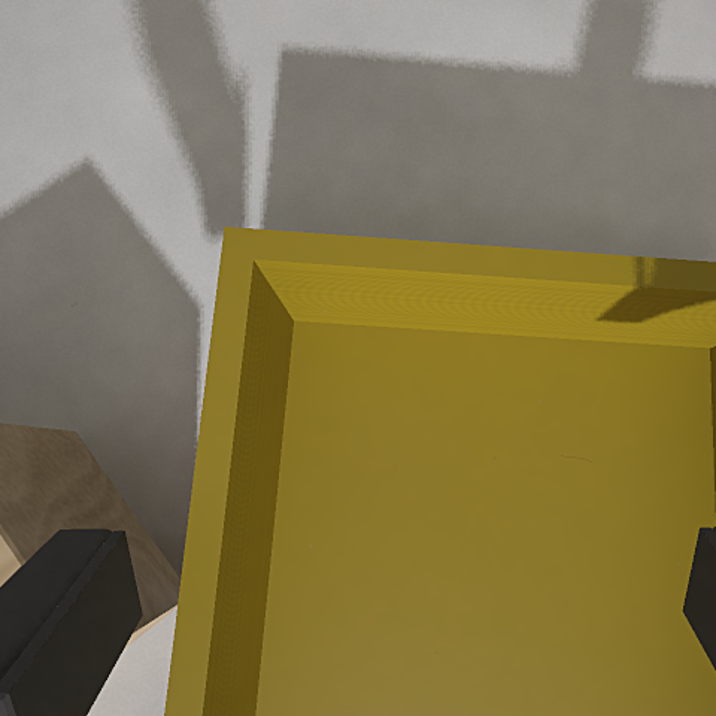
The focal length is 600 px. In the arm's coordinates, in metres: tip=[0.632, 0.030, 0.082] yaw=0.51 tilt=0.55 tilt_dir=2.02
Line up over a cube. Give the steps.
Cube: at (26, 506)
Where the gripper would land: (405, 529)
Gap right in the picture: about -0.079 m
Gap up in the picture: about 0.009 m
Picture right, in the arm's axes = (cos(yaw), sin(yaw)) = (cos(0.51), sin(0.51)) = (0.873, 0.488)
Picture up, in the arm's axes = (-sin(yaw), cos(yaw)) = (-0.488, 0.873)
Move = gap right * picture right + gap up * picture up = -0.079 * (0.873, 0.488) + 0.009 * (-0.488, 0.873) = (-0.073, -0.031) m
Goal = tip + move = (0.632, 0.030) + (-0.073, -0.031) = (0.559, -0.001) m
Distance to move = sqrt((-0.073)^2 + (-0.031)^2) = 0.079 m
Already lined up (within 0.02 m)? 0.079 >= 0.02, so no
